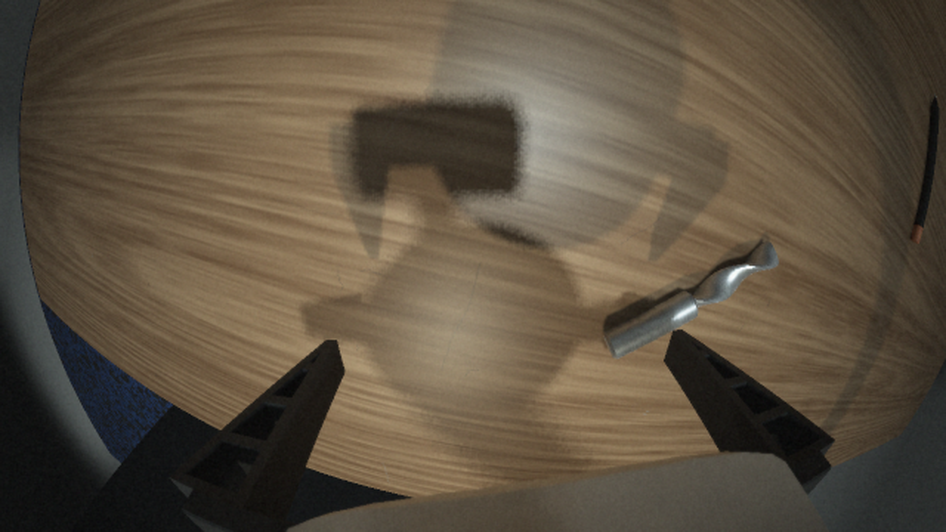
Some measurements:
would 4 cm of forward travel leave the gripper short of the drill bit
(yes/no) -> no
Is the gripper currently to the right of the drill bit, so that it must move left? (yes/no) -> no
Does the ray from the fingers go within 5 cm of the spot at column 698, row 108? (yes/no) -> no
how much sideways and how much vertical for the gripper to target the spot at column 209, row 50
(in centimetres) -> left by 12.6 / up by 11.1
